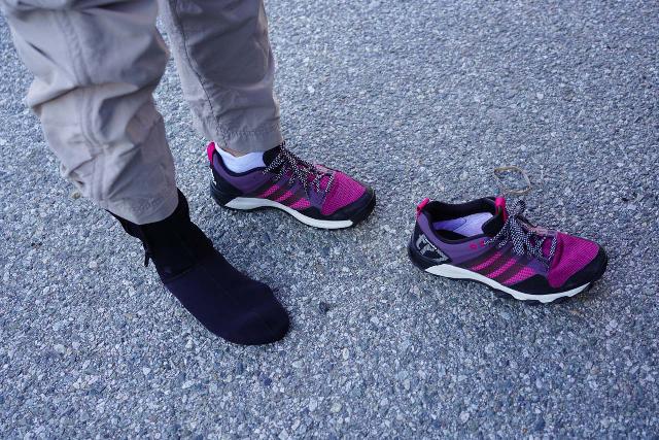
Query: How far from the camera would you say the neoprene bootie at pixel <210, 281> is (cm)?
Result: 124 cm.
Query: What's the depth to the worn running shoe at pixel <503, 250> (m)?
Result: 1.21 m.
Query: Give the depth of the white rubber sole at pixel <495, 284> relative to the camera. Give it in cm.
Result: 123 cm.
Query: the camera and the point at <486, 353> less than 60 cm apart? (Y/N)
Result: N.
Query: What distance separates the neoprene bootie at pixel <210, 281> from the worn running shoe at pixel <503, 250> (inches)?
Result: 16 in.
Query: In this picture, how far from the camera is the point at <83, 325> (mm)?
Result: 1285 mm.
